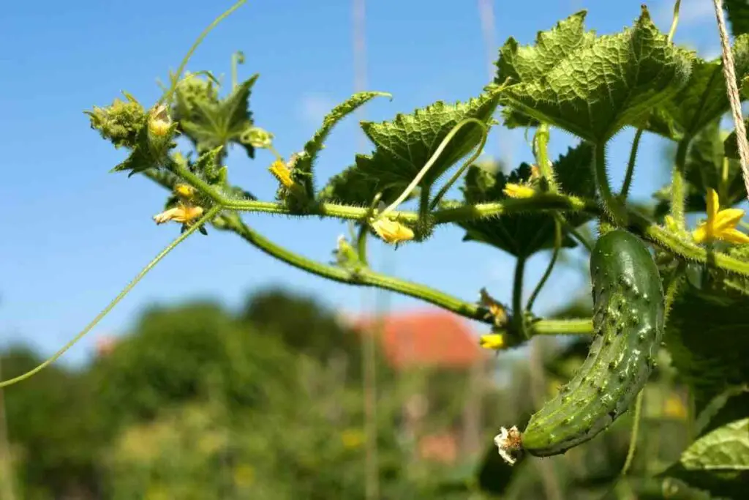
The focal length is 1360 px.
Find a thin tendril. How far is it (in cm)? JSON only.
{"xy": [428, 164], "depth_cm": 59.1}
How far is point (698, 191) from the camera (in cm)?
74.9
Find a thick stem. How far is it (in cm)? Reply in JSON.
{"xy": [679, 183], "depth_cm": 63.9}
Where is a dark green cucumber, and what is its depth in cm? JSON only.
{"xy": [609, 348], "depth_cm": 55.2}
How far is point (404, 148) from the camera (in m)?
0.593
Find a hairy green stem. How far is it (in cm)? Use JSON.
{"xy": [357, 277], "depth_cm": 67.0}
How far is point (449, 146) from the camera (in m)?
0.596
